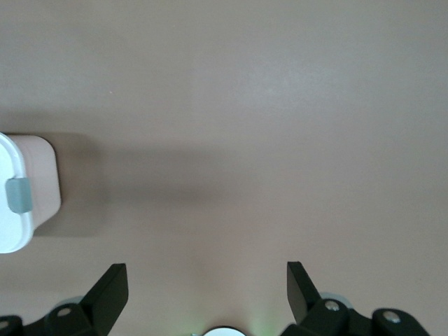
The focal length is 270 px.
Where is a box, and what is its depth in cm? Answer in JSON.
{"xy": [28, 190], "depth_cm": 49.8}
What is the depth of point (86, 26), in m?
0.566
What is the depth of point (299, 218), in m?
0.633
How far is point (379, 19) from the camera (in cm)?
53.7
